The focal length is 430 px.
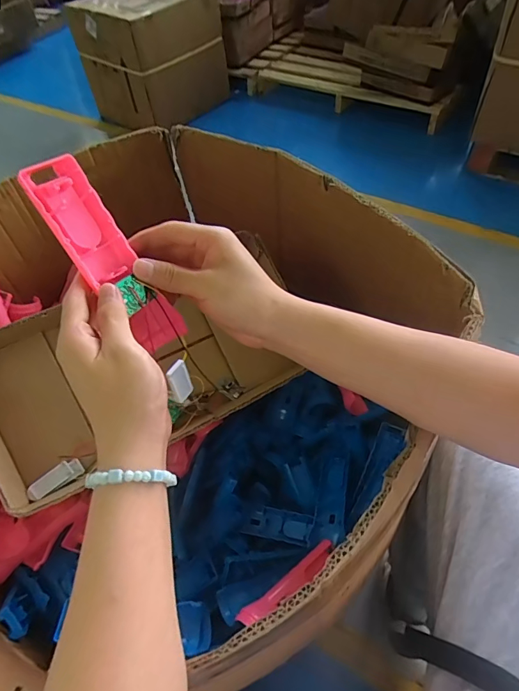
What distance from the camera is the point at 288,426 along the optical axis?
0.72 m

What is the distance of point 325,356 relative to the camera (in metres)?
0.33

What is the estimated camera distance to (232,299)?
0.32 m

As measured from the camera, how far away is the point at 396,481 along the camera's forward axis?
32.0 centimetres

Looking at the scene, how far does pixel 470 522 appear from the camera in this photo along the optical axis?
0.48m

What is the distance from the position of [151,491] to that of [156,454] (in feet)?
0.08

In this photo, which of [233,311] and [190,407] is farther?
[190,407]

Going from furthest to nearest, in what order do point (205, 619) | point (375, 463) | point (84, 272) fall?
point (375, 463), point (205, 619), point (84, 272)

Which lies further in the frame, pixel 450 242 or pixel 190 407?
pixel 450 242

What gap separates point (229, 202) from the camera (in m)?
0.76

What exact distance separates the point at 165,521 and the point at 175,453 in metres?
0.37

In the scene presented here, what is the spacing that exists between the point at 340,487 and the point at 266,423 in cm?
17.5

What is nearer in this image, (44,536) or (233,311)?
(233,311)

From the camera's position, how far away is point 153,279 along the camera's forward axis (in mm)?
328

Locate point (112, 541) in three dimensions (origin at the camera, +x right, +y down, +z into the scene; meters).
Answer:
(-0.085, 0.113, 0.249)

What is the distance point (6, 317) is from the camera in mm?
642

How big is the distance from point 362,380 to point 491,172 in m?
1.91

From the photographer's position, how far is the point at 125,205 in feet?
2.55

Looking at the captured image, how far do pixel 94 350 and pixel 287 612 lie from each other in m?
0.21

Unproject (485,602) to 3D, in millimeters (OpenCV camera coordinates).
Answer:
(220, 251, 421)

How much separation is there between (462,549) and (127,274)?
0.45 m

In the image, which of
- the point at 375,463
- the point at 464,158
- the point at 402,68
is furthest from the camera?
the point at 402,68

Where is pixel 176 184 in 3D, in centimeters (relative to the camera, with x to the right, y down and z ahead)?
(-15.1, -29.2, 78.0)
